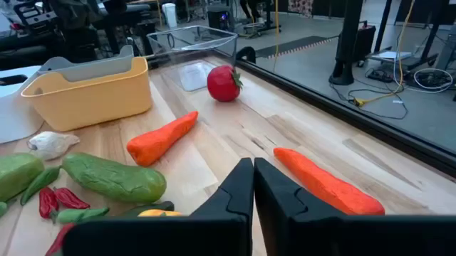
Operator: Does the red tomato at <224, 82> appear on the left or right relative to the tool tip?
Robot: left
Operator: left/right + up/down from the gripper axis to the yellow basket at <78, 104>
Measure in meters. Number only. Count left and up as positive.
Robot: [0.274, -0.041]
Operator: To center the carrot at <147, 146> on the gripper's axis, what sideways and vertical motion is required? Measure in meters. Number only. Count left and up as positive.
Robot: [0.121, -0.070]
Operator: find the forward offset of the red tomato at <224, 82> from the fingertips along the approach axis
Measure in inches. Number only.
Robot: 13.4
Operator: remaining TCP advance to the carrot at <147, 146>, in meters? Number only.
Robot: 0.178
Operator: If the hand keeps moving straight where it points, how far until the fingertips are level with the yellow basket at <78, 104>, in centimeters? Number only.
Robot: 28.5
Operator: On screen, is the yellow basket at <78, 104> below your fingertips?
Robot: no
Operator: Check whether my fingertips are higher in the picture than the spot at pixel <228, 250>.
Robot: yes
